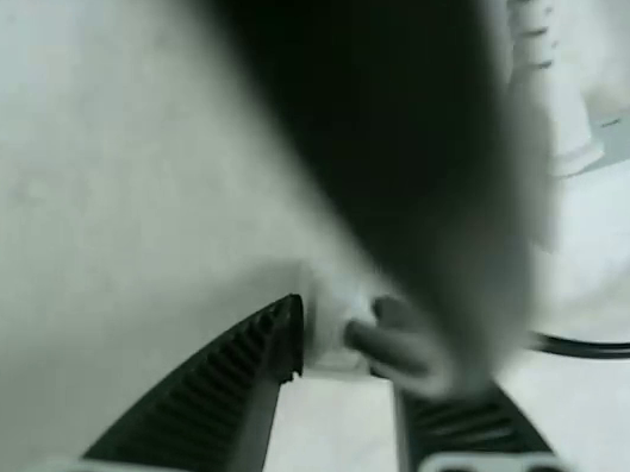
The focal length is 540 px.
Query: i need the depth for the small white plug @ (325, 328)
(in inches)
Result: I'd say 5 in.
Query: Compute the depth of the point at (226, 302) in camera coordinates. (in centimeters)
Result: Close to 14 cm.
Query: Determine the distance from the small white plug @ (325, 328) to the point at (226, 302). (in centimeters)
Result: Looks like 3 cm.
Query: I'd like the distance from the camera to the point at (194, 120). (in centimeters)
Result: The camera is 14 cm from the point at (194, 120).
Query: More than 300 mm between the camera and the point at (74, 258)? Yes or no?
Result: No.
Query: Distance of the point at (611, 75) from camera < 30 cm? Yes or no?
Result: Yes.
